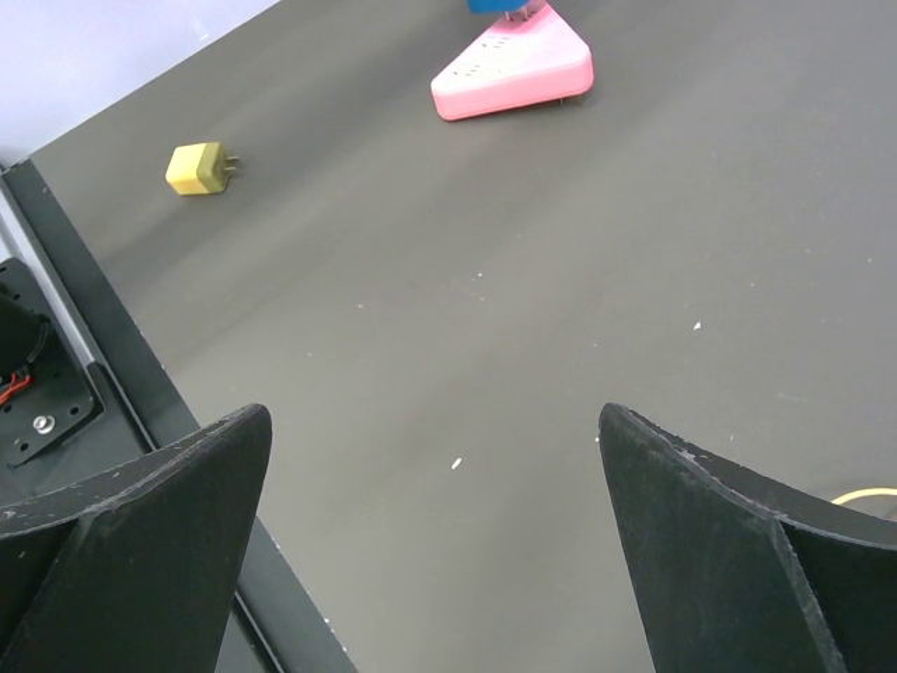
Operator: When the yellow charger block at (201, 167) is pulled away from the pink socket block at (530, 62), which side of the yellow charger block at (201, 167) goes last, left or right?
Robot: Right
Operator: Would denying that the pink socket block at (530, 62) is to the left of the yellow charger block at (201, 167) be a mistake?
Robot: No
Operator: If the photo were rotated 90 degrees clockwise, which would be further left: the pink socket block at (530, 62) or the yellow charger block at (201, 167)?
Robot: The yellow charger block
